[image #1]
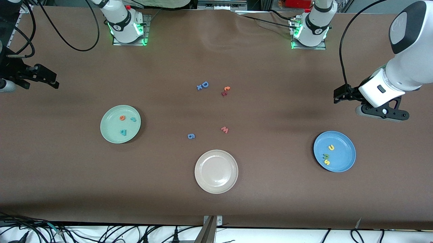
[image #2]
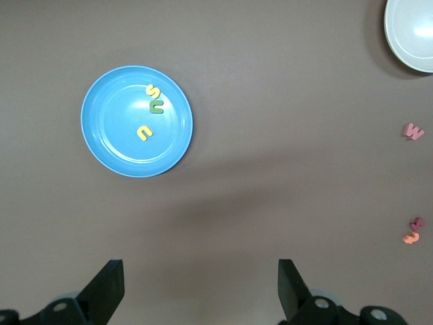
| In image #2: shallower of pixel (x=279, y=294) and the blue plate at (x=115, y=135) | Pixel (x=279, y=294). |
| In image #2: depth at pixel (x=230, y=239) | 53.8 cm. |
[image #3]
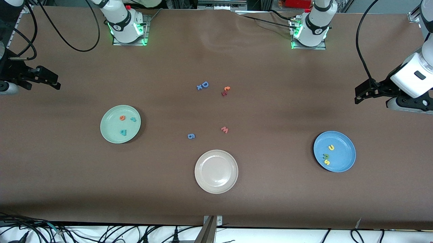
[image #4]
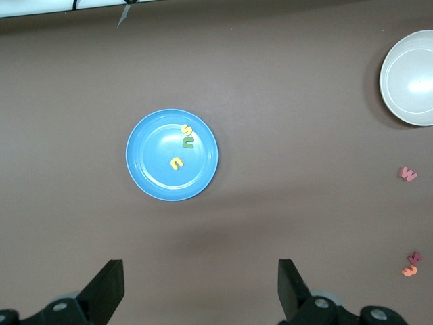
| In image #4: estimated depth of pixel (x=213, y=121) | 58.0 cm. |
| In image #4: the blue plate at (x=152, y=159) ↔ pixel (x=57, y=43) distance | 32.9 cm. |
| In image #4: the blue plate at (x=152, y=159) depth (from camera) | 57.9 cm. |
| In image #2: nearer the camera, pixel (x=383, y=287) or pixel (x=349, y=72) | Pixel (x=349, y=72). |
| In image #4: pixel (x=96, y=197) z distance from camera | 59.3 cm. |
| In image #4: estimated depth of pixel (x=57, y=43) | 57.0 cm. |
